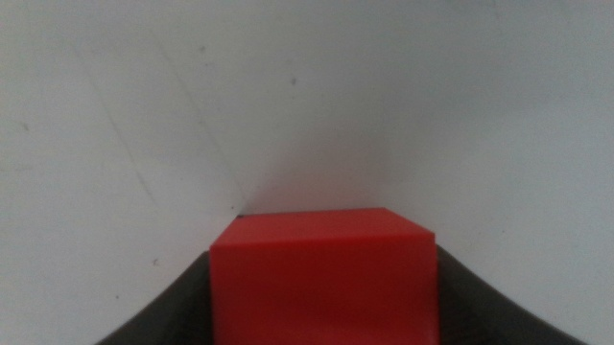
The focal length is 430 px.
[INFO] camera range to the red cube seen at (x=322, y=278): 102 millimeters
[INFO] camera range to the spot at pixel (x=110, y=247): 140 millimeters
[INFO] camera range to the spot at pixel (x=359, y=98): 144 millimeters
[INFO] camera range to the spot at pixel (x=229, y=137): 140 millimeters
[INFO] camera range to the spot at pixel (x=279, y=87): 140 millimeters
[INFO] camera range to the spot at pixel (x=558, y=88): 153 millimeters
